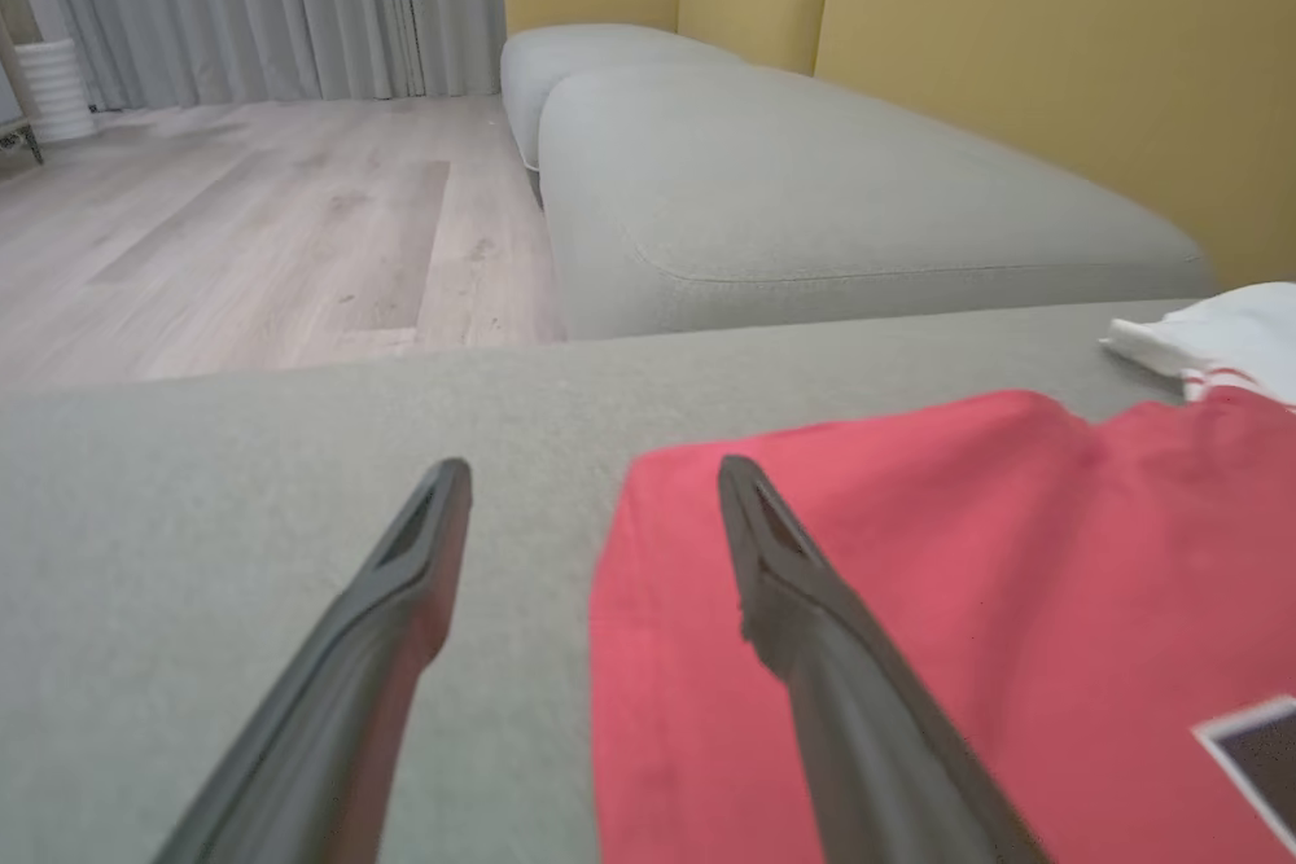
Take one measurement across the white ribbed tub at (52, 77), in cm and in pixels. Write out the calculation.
True size ≈ 33.9 cm
Endpoints: (44, 42), (67, 139)
Size in pixels = √((67 − 44)² + (139 − 42)²) = 100 px
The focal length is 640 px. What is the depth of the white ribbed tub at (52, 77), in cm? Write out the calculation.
Depth = focal length × true size / size in pixels = 640 × 33.9 / 100 = 217.0 cm
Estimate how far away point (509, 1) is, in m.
2.38
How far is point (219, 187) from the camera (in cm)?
187.4
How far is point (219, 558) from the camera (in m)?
0.20
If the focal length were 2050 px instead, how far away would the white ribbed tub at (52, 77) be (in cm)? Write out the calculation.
Depth = focal length × true size / size in pixels = 2050 × 33.9 / 100 = 695.0 cm
